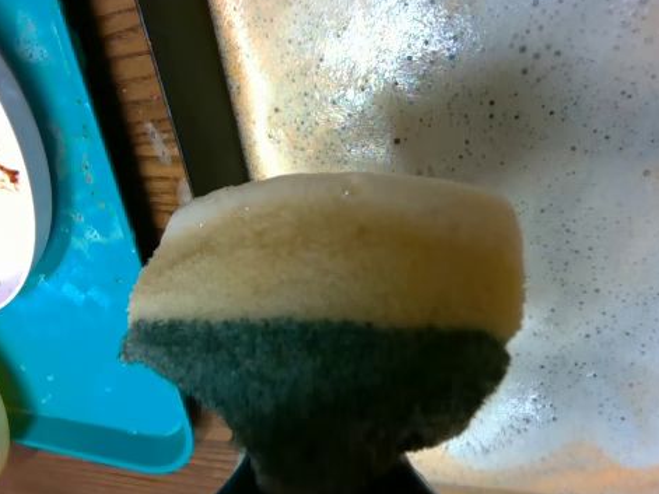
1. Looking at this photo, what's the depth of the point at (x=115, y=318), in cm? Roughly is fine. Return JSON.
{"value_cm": 24}
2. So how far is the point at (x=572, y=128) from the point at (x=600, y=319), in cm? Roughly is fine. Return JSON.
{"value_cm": 7}
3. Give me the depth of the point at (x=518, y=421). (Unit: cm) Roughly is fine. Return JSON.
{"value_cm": 18}
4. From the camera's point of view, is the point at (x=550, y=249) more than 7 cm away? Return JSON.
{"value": true}
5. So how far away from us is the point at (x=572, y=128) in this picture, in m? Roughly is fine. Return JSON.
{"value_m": 0.13}
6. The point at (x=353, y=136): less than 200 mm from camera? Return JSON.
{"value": true}
